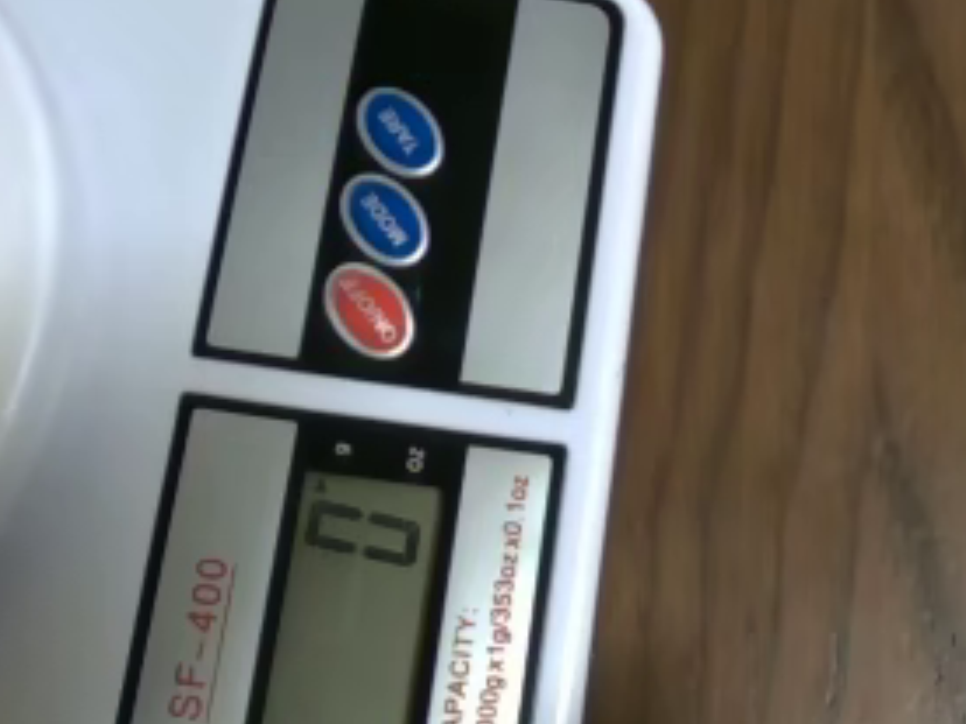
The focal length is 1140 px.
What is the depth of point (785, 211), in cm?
18.6
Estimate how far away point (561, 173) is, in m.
0.173
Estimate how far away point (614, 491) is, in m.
0.178
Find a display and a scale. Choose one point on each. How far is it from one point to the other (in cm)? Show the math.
Display: at (358, 568), depth ≈ 16.0 cm
Scale: at (159, 596), depth ≈ 15.8 cm
Difference across the image ≈ 2.8 cm
Depth difference = 16.0 − 15.8 = 0.2 cm
Total distance = √(difference across the image² + depth difference²) = √(2.8² + 0.2²) = 2.8 cm
